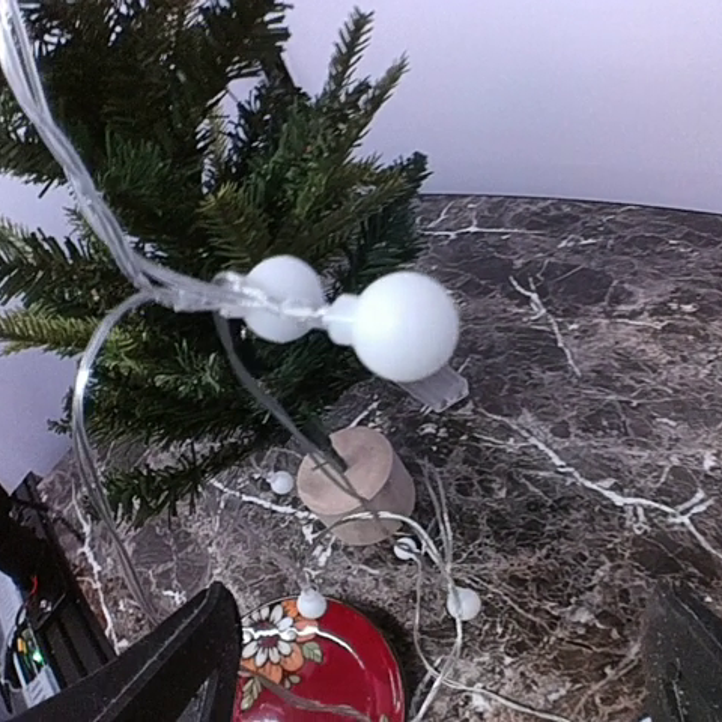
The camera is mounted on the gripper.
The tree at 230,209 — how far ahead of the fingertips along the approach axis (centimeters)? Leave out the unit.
10.7
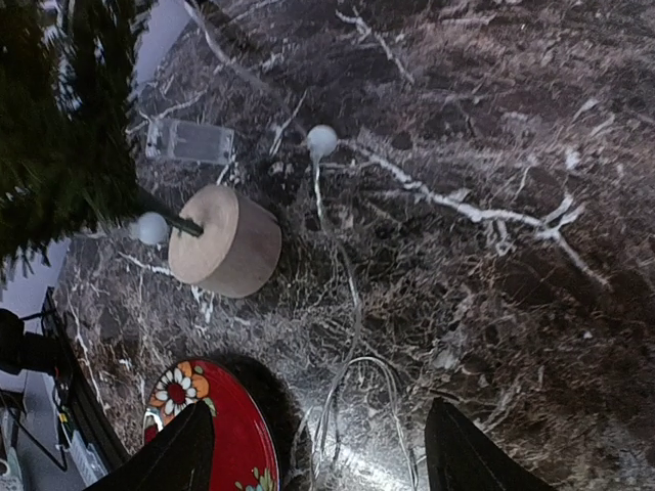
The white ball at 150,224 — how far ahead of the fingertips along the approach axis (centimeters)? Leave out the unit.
8.0
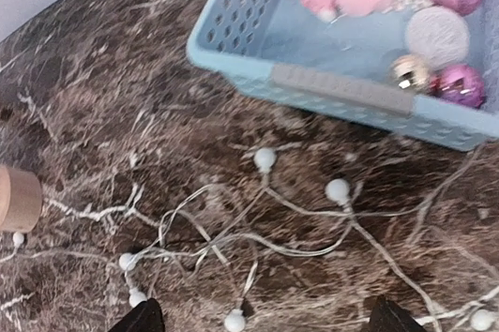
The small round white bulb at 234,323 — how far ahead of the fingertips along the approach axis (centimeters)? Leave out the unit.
8.6
